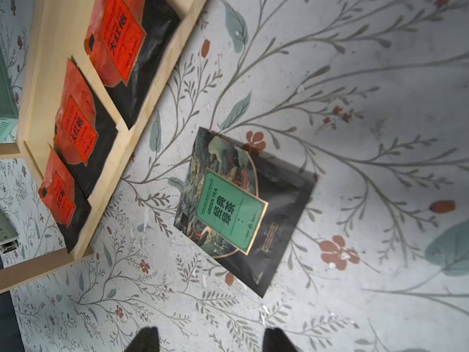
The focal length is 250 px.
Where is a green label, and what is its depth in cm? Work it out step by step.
Position in the image: (230, 210)
Opposite edges: (200, 196), (258, 229)
Apparent span = √((258 - 200)² + (229 - 196)²) = 67 px
True span ≈ 4.8 cm
Distance from the camera = focal length × true span / apparent span = 250 × 4.8 / 67 = 17.9 cm
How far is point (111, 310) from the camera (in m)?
0.310
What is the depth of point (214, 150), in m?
0.174
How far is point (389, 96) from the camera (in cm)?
11.4
